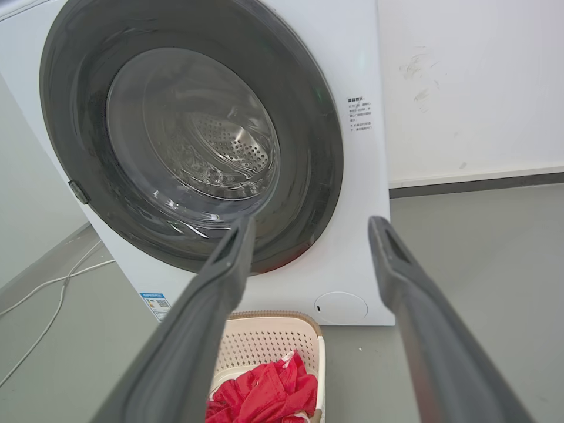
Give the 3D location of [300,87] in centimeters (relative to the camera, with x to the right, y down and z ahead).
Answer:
(2.2, -15.5, 36.1)

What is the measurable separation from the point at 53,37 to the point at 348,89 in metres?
0.41

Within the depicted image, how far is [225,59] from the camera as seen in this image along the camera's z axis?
385 millimetres

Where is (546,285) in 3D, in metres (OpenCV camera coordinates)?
(0.624, 0.177, 0.630)

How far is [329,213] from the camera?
0.45 metres

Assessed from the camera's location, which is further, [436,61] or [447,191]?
[447,191]

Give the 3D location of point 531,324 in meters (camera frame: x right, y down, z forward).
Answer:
(0.530, 0.242, 0.569)

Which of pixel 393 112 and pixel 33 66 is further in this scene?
pixel 393 112

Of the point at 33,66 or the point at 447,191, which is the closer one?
the point at 33,66

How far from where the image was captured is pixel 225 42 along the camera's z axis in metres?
0.37

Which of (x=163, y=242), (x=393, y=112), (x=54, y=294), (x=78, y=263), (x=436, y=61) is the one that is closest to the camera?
(x=163, y=242)

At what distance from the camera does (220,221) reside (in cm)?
57.5

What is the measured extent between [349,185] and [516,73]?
0.77 metres

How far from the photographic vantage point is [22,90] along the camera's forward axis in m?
0.50

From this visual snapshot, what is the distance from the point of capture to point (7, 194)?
1123mm

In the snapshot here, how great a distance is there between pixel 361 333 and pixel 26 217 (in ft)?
4.30

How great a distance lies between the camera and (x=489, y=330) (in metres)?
0.59

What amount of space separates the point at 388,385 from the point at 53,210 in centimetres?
141.8

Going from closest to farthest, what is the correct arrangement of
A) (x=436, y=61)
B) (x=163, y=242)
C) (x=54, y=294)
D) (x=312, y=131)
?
1. (x=312, y=131)
2. (x=163, y=242)
3. (x=436, y=61)
4. (x=54, y=294)

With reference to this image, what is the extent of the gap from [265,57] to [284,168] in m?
0.15

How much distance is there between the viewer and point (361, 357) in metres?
0.62

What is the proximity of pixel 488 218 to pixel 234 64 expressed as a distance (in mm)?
892

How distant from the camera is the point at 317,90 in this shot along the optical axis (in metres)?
0.35
